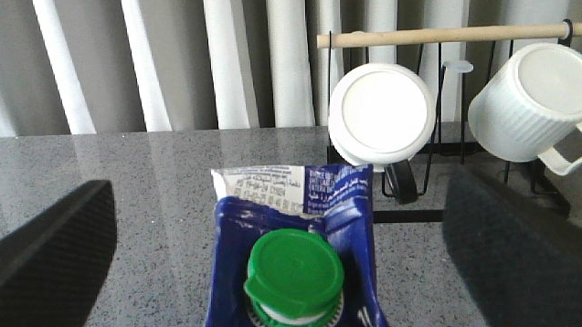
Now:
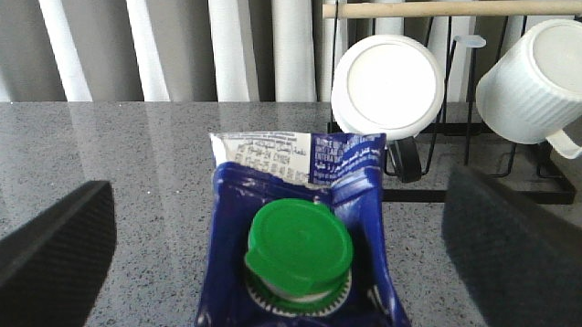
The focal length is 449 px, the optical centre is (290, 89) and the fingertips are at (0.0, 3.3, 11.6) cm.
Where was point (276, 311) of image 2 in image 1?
out of view
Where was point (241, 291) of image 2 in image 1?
[243, 317]
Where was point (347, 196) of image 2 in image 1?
[339, 224]
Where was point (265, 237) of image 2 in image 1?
[263, 265]
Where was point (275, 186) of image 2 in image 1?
[272, 217]
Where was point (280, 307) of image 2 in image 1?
out of view
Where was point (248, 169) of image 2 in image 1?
[247, 202]
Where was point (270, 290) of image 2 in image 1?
[269, 314]
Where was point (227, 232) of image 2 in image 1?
[228, 262]
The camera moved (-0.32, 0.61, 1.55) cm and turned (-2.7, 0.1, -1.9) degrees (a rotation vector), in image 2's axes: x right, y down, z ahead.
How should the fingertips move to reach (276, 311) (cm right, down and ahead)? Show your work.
Same point in image 1: out of view, so can't triangulate
Depth by eye ~ 12.4 cm
Right of the camera = (x - centre x) * depth / focal length = (276 - 290) * 12.4 / 449 = -0.4 cm
Down from the camera = (y - centre y) * depth / focal length = (311 - 89) * 12.4 / 449 = 6.1 cm
Offset = (right, down, depth) - fingertips = (-0.4, 6.1, 12.4) - (0.0, 3.3, 11.6) = (-0.4, 2.8, 0.8) cm
Is that point where the fingertips would close? no
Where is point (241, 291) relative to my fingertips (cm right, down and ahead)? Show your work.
Same point in image 1: (243, 317)
Lens distortion: small
Corrected for the turn = (243, 317) rotated by (2.7, -0.1, 1.9) degrees = (236, 289)
Disparity in x = 236 - 241 = -5 px, too small to triangulate
Depth by eye ~ 12.6 cm
Right of the camera = (x - centre x) * depth / focal length = (241 - 290) * 12.6 / 449 = -1.4 cm
Down from the camera = (y - centre y) * depth / focal length = (291 - 89) * 12.6 / 449 = 5.7 cm
Offset = (right, down, depth) - fingertips = (-1.4, 5.7, 12.6) - (0.0, 3.3, 11.6) = (-1.4, 2.4, 1.0) cm
Is that point where the fingertips would close? no
